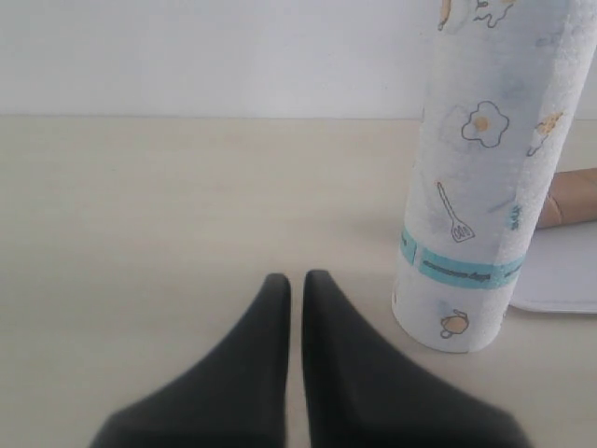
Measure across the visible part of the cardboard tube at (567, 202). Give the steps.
True size ≈ 5.0 cm
Endpoints: (563, 173), (570, 223)
Size in pixels = sqrt((570 - 563)^2 + (223 - 173)^2) = 50 px
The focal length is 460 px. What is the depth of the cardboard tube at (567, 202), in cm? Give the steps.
Depth = focal length * true size / size in pixels = 460 * 5.0 / 50 = 46.0 cm
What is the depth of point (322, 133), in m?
0.639
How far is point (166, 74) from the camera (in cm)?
64.5
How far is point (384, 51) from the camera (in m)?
0.631
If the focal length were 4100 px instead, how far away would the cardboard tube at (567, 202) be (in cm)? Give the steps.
Depth = focal length * true size / size in pixels = 4100 * 5.0 / 50 = 410.0 cm
